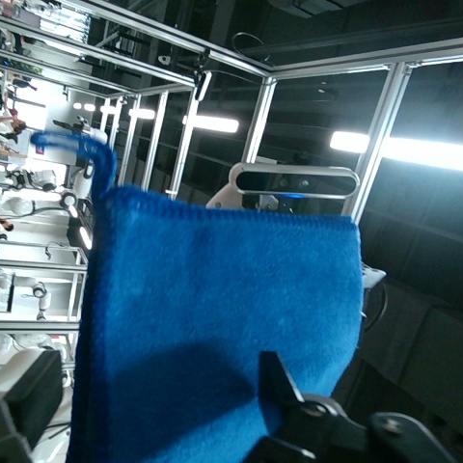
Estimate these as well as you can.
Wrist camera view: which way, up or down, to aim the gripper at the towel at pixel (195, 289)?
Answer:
Shift up.
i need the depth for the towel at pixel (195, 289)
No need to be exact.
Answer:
Close to 147 mm.
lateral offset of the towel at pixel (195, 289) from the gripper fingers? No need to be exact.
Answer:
Something like 15 mm to the right.
